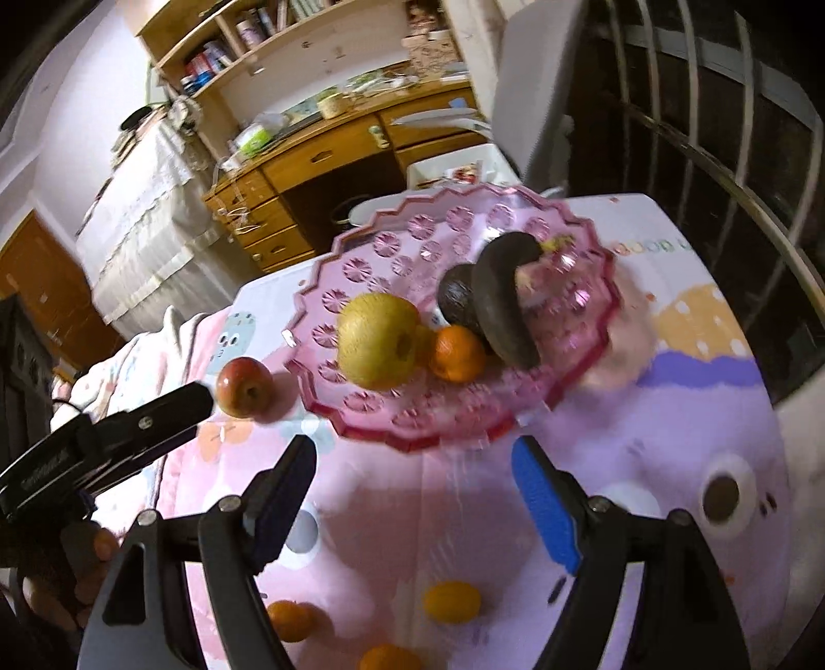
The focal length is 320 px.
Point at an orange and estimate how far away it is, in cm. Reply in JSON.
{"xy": [459, 356], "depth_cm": 22.3}
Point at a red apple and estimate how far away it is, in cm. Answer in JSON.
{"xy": [245, 389], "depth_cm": 28.4}
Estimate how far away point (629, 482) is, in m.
0.173
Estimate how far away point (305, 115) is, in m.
1.180
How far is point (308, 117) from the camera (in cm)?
107.3
